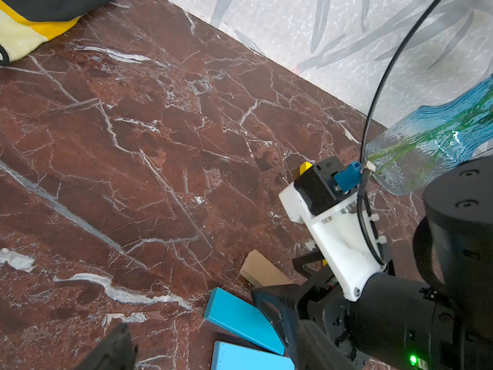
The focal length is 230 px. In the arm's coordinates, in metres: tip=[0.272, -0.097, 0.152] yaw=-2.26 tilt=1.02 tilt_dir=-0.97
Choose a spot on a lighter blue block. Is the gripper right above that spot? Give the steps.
Lighter blue block: at (253, 366)
Going straight down, the gripper lands at: (150, 334)
Error right in the picture ≈ 0.099 m
Error up in the picture ≈ -0.026 m
Picture right, in the arm's axes = (cos(yaw), sin(yaw)) = (cos(-2.26), sin(-2.26)) = (-0.636, -0.772)
Picture up, in the arm's axes = (-sin(yaw), cos(yaw)) = (0.772, -0.636)
Move = error right · picture right + error up · picture up = 0.099 · (-0.636, -0.772) + (-0.026) · (0.772, -0.636) = (-0.083, -0.060) m
New position = tip + move = (0.272, -0.097) + (-0.083, -0.060) = (0.189, -0.157) m
Length of the move = √((-0.083)² + (-0.060)²) = 0.102 m
Lined up (within 0.02 m)? 0.102 ≥ 0.02, so no
